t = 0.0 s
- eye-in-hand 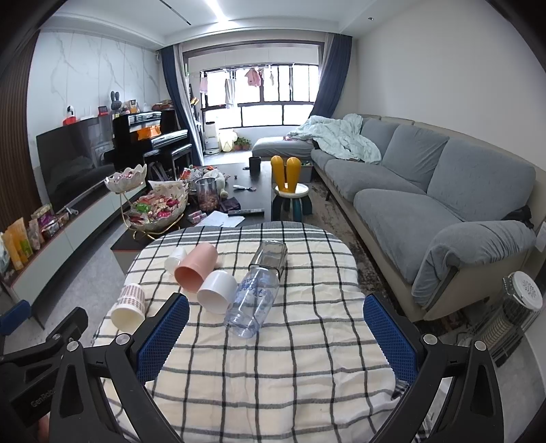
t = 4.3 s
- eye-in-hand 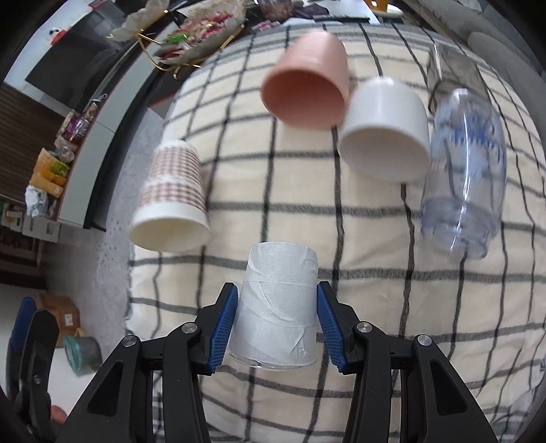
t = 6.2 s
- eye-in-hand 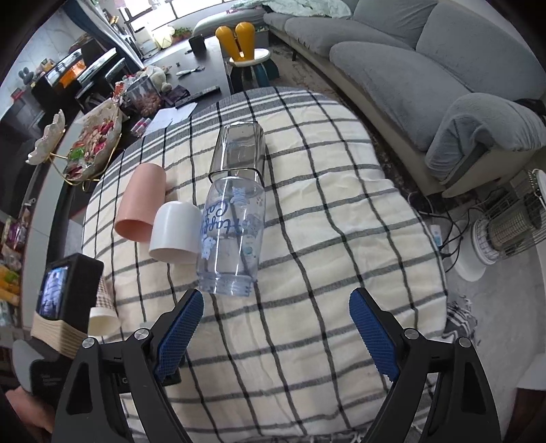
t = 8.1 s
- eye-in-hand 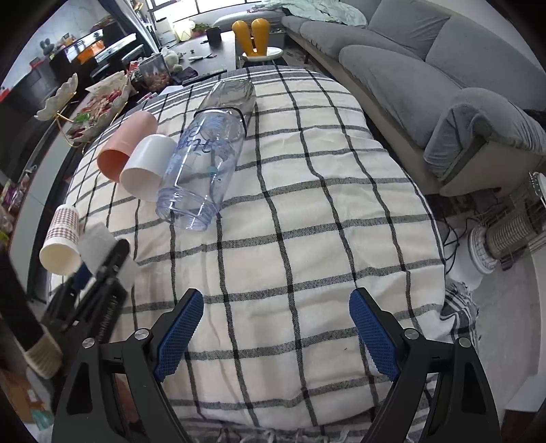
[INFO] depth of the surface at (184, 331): 0.08 metres.
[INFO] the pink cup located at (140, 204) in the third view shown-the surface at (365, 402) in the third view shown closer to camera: The surface at (365, 402) in the third view shown.
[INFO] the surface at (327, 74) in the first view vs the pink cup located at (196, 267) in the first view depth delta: 2.10 metres.
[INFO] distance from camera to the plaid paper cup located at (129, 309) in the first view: 0.29 metres.
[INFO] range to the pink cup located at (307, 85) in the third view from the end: 0.14 metres.
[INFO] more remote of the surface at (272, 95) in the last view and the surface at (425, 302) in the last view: The surface at (272, 95) in the last view.
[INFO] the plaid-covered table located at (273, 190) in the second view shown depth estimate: 0.18 metres.
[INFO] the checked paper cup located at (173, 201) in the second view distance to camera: 0.14 metres.
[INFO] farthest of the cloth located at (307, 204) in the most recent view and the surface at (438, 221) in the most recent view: The surface at (438, 221) in the most recent view.
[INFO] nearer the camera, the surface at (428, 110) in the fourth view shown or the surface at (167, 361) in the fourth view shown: The surface at (167, 361) in the fourth view shown.
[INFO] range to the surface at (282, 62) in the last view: 1.04 metres.
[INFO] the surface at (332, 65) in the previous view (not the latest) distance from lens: 0.77 metres.
